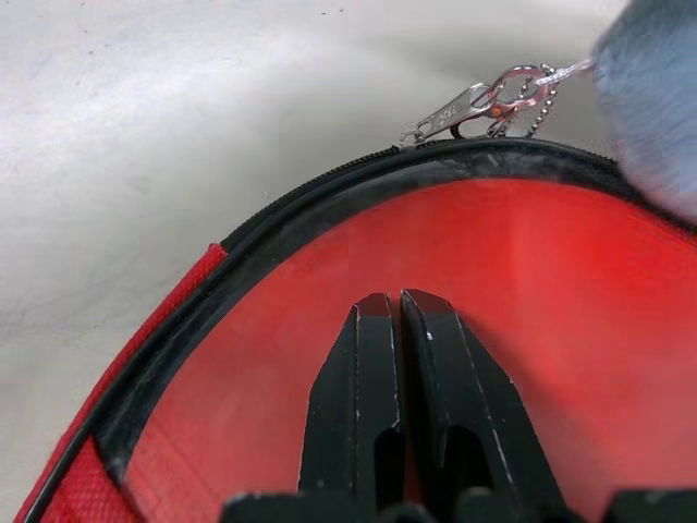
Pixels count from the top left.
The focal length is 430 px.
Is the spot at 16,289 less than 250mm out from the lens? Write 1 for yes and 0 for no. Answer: 1
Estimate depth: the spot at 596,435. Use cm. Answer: approx. 8.9cm
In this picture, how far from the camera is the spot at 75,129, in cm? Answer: approx. 16.8cm
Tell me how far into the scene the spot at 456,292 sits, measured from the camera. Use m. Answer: approx. 0.104m
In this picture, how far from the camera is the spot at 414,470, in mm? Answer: approx. 69mm
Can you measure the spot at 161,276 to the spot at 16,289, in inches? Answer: approx. 1.7in
